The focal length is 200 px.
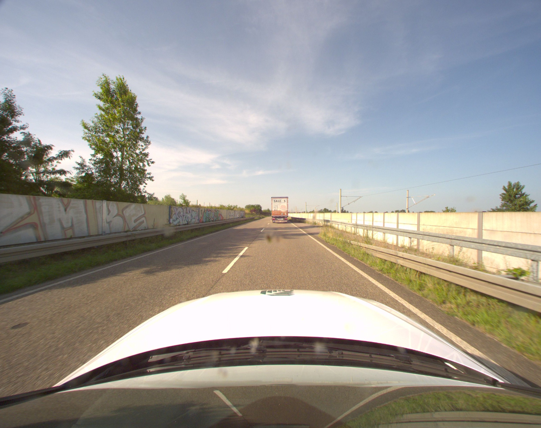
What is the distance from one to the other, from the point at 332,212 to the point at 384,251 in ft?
103

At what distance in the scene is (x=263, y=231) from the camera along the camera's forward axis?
660 inches

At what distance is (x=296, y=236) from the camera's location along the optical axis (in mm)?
12747

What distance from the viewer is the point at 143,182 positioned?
1665cm

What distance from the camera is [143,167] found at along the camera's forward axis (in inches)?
678

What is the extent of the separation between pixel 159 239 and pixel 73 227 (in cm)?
323

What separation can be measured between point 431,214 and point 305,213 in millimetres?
62977

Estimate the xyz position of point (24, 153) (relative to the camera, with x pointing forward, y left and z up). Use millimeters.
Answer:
(11257, 13891, 3268)

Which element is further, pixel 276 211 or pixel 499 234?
pixel 276 211

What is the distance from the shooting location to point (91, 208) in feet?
30.3

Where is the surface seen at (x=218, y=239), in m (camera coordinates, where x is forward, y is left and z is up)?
(11.81, 3.25, -1.56)

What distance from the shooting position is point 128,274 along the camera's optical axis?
5.22 metres

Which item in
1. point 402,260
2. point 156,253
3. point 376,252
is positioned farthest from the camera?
point 156,253

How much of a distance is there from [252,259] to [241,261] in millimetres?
432

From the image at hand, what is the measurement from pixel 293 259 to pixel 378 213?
1987 cm

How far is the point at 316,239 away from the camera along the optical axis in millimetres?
11284

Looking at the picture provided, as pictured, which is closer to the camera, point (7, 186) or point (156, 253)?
point (156, 253)

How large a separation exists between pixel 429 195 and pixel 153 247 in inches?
1599

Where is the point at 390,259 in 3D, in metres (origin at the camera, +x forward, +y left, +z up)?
(5.34, -3.07, -1.21)

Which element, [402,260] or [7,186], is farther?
[7,186]

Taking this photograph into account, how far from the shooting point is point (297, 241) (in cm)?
1062

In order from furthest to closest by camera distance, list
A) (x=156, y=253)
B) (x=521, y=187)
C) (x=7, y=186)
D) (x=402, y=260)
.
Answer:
(x=521, y=187)
(x=7, y=186)
(x=156, y=253)
(x=402, y=260)

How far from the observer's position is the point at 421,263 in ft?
14.0
